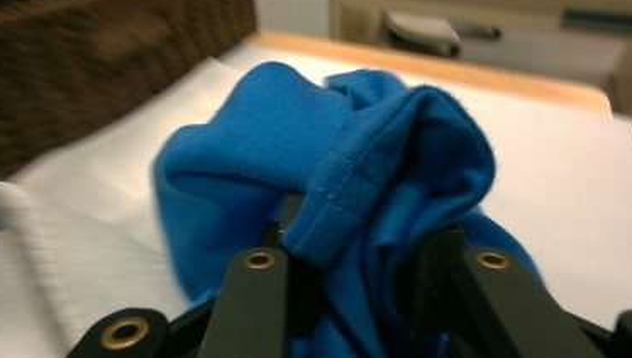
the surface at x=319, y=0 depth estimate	147 cm.
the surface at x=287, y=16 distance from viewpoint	159 cm.
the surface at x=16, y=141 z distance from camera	28 cm.
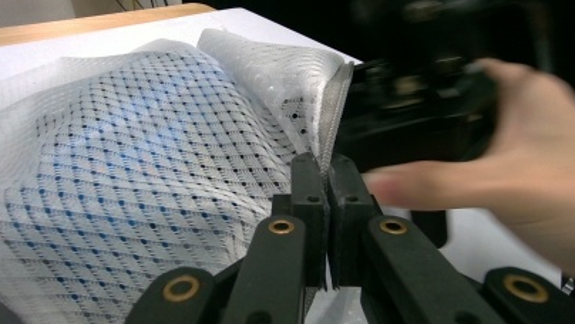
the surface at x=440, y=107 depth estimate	12 cm.
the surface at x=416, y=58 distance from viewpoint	12 cm.
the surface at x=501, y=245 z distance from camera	22 cm.
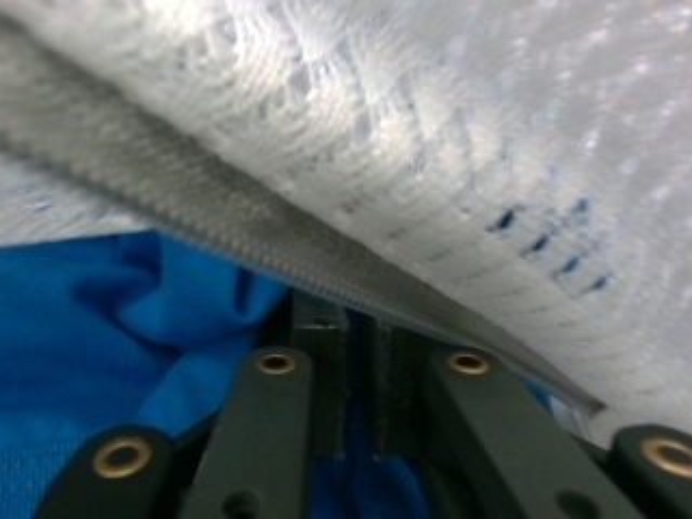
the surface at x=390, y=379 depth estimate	8 cm.
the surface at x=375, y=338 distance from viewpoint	9 cm.
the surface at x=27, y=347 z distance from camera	9 cm.
